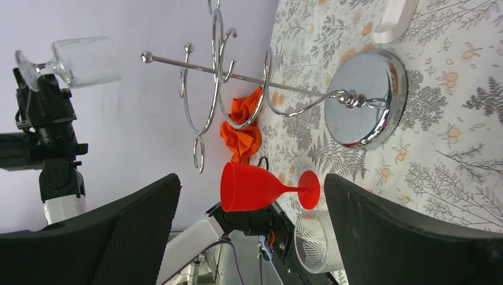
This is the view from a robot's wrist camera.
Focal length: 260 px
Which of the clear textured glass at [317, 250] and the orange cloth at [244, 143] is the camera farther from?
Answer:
The orange cloth.
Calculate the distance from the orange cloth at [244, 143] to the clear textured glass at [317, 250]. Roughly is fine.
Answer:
51 cm.
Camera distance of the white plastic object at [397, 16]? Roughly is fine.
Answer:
32 cm.
